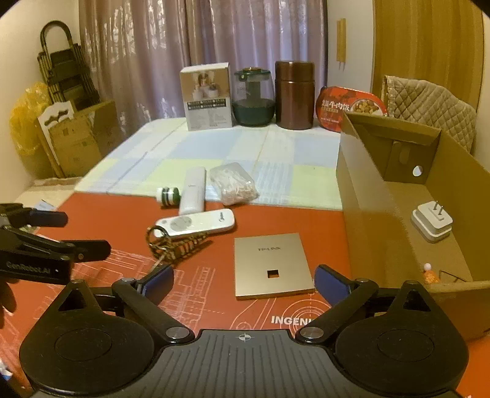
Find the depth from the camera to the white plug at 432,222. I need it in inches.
Approx. 10.0 inches.
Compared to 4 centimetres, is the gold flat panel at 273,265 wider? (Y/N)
Y.
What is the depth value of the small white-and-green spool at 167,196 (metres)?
Approx. 0.358 metres.
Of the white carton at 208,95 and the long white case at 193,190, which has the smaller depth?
The long white case.
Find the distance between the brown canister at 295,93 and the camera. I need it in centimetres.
Approx. 53.5 centimetres.
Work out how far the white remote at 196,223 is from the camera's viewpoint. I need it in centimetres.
Approx. 31.7 centimetres.
